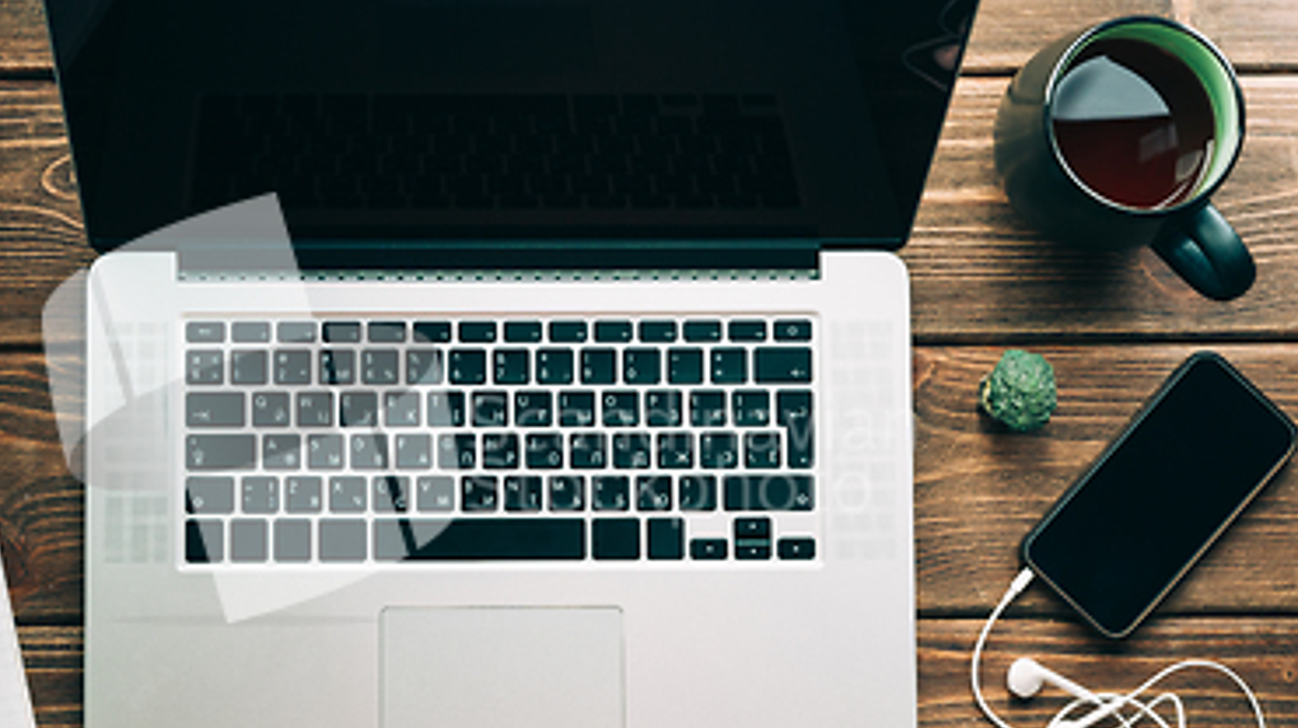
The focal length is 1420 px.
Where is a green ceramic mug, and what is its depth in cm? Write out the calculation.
Pixel: (1131, 148)
Edges: (1047, 47), (1250, 285)
Apparent span = √((1250 − 1047)² + (285 − 47)²) = 313 px
Physical span ≈ 13.1 cm
Distance from the camera = focal length × physical span ÷ apparent span = 1420 × 13.1 ÷ 313 = 59.4 cm
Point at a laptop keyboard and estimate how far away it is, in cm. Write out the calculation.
Pixel: (498, 442)
Edges: (183, 442), (813, 435)
Apparent span = √((813 − 183)² + (442 − 435)²) = 630 px
Physical span ≈ 26.1 cm
Distance from the camera = focal length × physical span ÷ apparent span = 1420 × 26.1 ÷ 630 = 58.8 cm
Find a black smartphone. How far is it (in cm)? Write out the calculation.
Pixel: (1159, 495)
Edges: (1065, 600), (1254, 386)
Apparent span = √((1254 − 1065)² + (600 − 386)²) = 286 px
Physical span ≈ 12.3 cm
Distance from the camera = focal length × physical span ÷ apparent span = 1420 × 12.3 ÷ 286 = 61.1 cm
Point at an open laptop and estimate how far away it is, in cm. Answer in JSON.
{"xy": [505, 337], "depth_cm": 59.5}
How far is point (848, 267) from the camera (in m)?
0.59
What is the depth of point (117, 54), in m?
0.53
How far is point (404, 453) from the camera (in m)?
0.59
